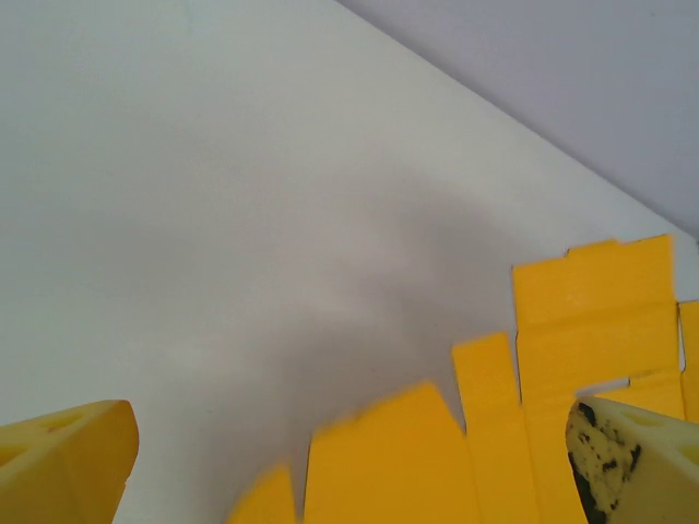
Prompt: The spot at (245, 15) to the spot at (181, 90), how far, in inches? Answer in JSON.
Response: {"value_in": 4.3}

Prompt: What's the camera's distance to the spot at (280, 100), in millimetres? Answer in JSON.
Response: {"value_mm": 347}

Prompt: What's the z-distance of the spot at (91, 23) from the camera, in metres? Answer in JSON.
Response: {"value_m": 0.283}

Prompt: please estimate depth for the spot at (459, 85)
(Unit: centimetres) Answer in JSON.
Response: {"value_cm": 50.1}

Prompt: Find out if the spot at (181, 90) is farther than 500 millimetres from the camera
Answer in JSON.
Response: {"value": false}

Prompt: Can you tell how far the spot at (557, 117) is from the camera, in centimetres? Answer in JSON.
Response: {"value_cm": 55.5}

